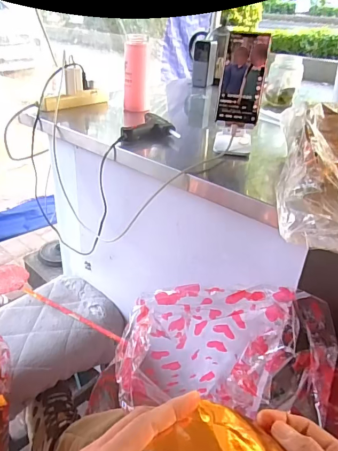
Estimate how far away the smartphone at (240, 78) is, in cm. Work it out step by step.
Opposite edges: (248, 30), (230, 126)
Physical size across the line of sight: about 16.5 cm
Apparent size = sqrt((248 - 230)^2 + (126 - 30)^2) = 98 px
Focal length: about 380 px
Distance = focal length * physical size / apparent size = 380 * 16.5 / 98 = 64.0 cm
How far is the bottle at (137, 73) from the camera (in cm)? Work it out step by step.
Opposite edges: (136, 34), (135, 112)
Physical size across the line of sight: about 17.1 cm
Apparent size = sqrt((136 - 135)^2 + (112 - 34)^2) = 78 px
Distance = focal length * physical size / apparent size = 380 * 17.1 / 78 = 83.3 cm
